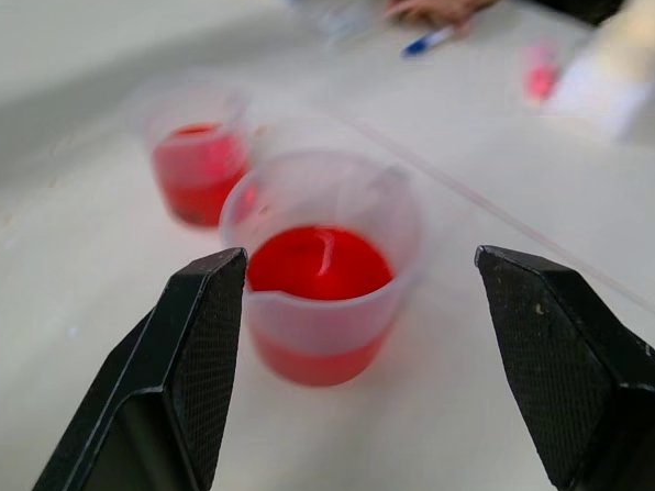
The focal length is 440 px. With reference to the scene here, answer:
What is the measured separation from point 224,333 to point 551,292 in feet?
0.189

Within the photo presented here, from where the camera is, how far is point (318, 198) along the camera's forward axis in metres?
0.258

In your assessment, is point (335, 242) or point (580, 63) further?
point (580, 63)

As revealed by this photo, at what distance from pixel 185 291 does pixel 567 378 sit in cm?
6.2

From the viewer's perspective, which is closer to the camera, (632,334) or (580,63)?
(632,334)

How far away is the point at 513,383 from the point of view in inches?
3.38

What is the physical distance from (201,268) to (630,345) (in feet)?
0.226

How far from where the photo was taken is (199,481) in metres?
0.067

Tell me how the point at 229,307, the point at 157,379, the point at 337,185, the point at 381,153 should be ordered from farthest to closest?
the point at 381,153 → the point at 337,185 → the point at 229,307 → the point at 157,379

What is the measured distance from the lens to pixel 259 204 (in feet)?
0.778

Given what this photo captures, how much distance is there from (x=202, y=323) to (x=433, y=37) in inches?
22.07

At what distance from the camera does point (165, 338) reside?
0.063m

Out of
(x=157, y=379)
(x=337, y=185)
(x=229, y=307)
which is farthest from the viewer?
(x=337, y=185)

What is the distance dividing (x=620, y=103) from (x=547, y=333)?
45.0 centimetres

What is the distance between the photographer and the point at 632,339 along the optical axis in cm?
6.3

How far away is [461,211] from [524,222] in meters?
0.053

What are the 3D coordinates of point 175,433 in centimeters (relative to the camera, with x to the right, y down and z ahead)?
(-2.1, 2.6, 6.0)

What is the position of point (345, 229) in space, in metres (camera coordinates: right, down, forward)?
(0.011, -0.011, 0.270)

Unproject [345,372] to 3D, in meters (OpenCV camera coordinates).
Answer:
(0.010, 0.070, 0.240)

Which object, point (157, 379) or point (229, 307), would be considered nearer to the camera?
point (157, 379)

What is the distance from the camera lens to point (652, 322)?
30.4cm

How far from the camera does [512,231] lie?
1.160 feet

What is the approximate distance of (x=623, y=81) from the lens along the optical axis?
1.356 ft
